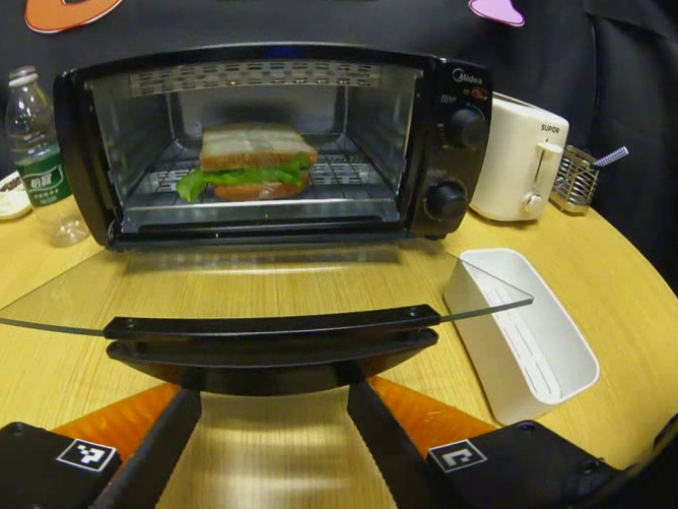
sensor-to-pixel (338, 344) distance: 0.108 meters.
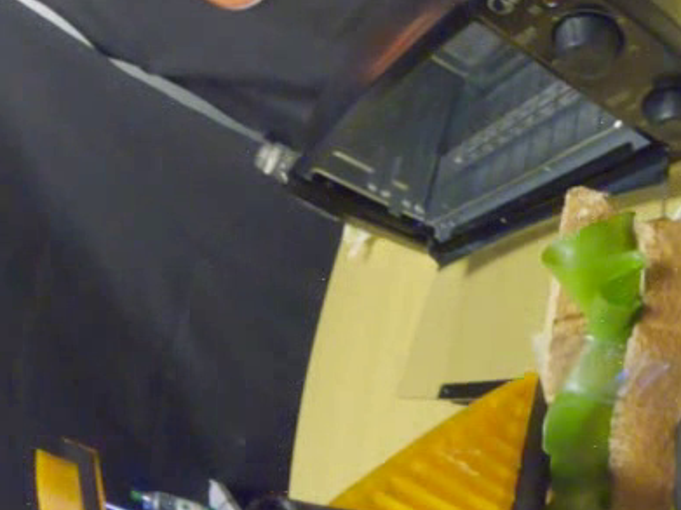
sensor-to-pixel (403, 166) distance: 0.495 meters.
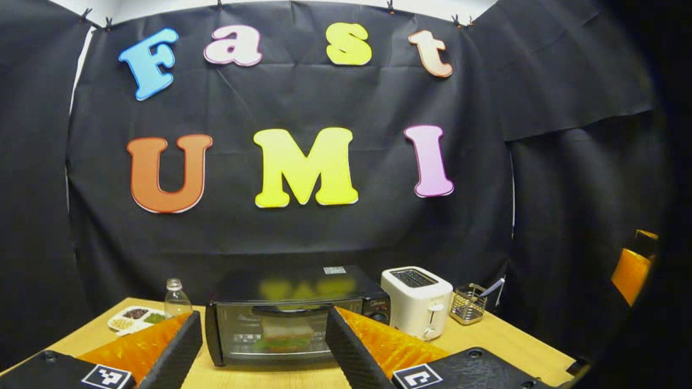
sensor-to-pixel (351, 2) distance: 0.990 meters.
